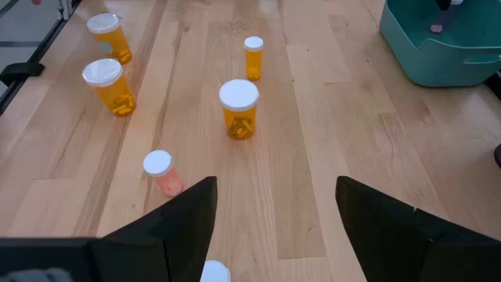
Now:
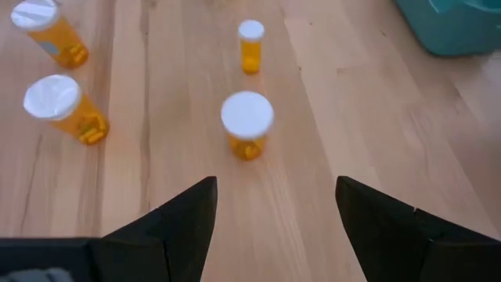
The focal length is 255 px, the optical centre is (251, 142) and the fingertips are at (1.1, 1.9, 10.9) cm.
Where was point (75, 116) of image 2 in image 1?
[115, 88]
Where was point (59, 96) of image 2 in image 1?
[107, 70]
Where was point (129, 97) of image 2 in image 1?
[155, 88]
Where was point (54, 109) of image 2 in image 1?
[102, 78]
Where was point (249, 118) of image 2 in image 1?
[240, 96]
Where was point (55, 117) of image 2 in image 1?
[102, 83]
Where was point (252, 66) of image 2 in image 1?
[254, 75]
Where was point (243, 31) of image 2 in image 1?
[248, 43]
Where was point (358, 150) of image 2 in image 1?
[333, 144]
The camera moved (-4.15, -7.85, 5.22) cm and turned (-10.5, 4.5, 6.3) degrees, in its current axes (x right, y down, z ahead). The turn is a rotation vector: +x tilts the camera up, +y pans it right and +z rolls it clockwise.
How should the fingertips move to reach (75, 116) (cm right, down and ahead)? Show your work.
In image 1: (115, 88)
Lens distortion: small
Corrected for the turn = (115, 88) rotated by (10.5, -4.5, -6.3) degrees = (71, 51)
Disparity in y = 51 − 116 = -65 px
Pixels from centre = 51 − 142 = -91 px
Depth = (focal length × move down − pixels from centre × move ahead) / disparity = (255 × (-7.85) − (-91) × 5.22) / (-65) = (-2001.75 − (-475.02)) / (-65) = -1526.73 / (-65) = 23.5 cm
Right of the camera ≈ -16.5 cm
Down from the camera ≈ -2.4 cm
From the fingertips = (right, down, depth) − fingertips = (-16.5, -2.4, 23.5) − (1.1, 1.9, 10.9) = (-17.6, -4.3, 12.6) cm
Is that point where the fingertips would close? no
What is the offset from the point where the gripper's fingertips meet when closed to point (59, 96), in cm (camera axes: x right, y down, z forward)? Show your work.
In image 1: (107, 70)
Lens distortion: small
Corrected for the turn = (107, 70) rotated by (10.5, -4.5, -6.3) degrees = (57, 31)
Disparity in y = 31 − 96 = -65 px
Pixels from centre = 31 − 142 = -111 px
Depth = (focal length × move down − pixels from centre × move ahead) / disparity = (255 × (-7.85) − (-111) × 5.22) / (-65) = (-2001.75 − (-579.42)) / (-65) = -1422.33 / (-65) = 21.9 cm
Right of the camera ≈ -16.8 cm
Down from the camera ≈ -3.9 cm
From the fingertips = (right, down, depth) − fingertips = (-16.8, -3.9, 21.9) − (1.1, 1.9, 10.9) = (-17.9, -5.8, 11.0) cm
Is that point where the fingertips would close? no
